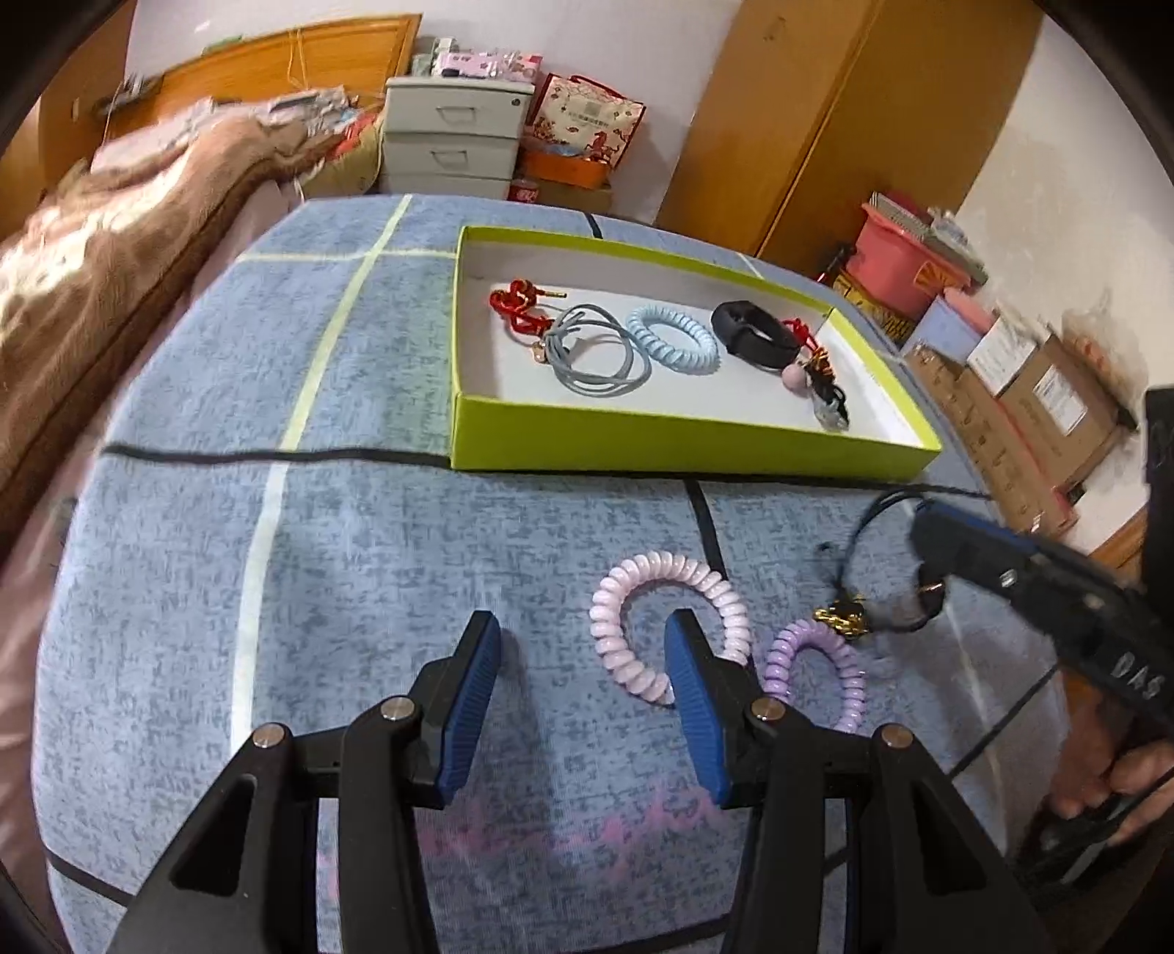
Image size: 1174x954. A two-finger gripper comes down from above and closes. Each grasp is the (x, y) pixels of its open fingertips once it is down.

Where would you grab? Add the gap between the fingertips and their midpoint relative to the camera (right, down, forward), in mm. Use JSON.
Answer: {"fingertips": [[617, 299], [728, 390]], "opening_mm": 86, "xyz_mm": [49, -90, 232]}

